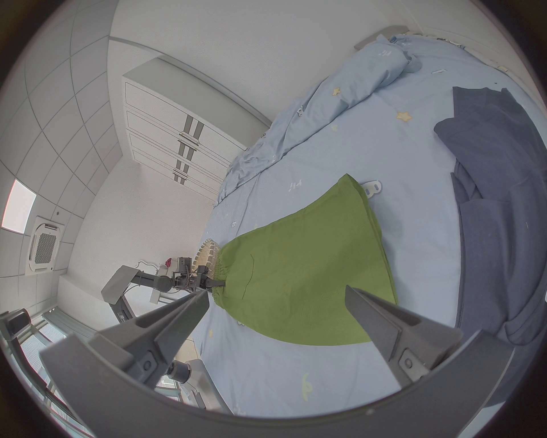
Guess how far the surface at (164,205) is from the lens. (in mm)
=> It's about 2684 mm away.
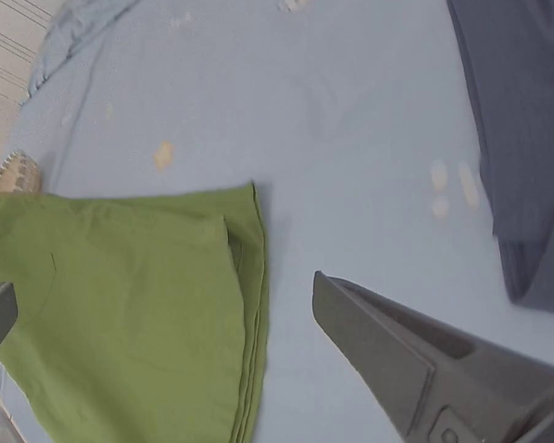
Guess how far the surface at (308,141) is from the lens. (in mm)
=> It's about 259 mm away.
